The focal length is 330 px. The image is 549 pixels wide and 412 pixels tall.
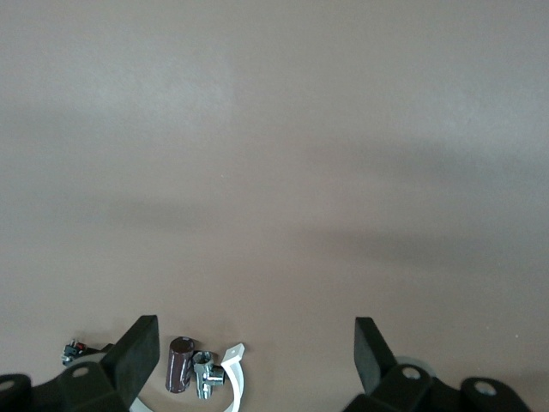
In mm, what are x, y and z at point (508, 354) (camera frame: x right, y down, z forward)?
(273, 172, 390)

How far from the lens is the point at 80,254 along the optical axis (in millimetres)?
395

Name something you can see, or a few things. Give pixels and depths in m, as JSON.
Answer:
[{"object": "metal fitting", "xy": [203, 376], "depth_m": 0.406}, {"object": "brown cylinder", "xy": [179, 376], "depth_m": 0.401}]

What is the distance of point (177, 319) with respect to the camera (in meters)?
0.41

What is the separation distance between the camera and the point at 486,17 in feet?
1.00

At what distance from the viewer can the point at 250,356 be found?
1.358 feet

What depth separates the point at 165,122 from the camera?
0.35 meters

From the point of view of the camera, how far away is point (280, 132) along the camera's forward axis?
0.34m

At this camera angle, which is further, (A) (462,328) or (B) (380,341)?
(A) (462,328)

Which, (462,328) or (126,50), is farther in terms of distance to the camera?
(462,328)

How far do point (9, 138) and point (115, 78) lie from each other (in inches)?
5.65

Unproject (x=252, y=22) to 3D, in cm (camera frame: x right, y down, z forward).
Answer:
(-2.4, -18.0, 31.9)

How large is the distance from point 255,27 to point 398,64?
14.3 centimetres

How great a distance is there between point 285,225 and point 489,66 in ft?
0.83

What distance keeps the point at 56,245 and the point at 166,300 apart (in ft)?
0.48

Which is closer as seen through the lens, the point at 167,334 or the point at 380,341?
the point at 380,341

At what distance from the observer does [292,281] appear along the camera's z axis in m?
0.38

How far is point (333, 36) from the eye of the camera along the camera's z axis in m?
0.32
